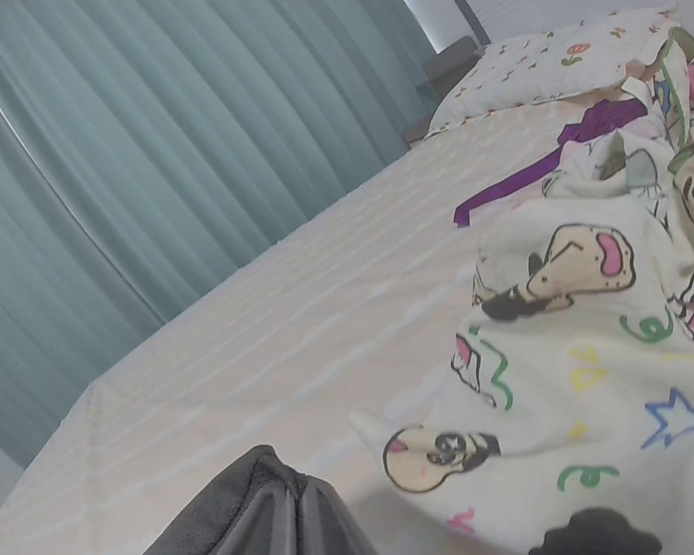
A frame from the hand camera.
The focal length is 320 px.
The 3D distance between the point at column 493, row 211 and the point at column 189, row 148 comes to 119.5 centimeters.
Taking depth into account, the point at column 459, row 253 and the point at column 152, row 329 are 139.5 centimeters apart.
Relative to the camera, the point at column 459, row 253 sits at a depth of 30.5 centimeters.
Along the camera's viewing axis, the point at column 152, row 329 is 125.6 centimeters out.
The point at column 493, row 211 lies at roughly 34.3 centimeters from the camera.
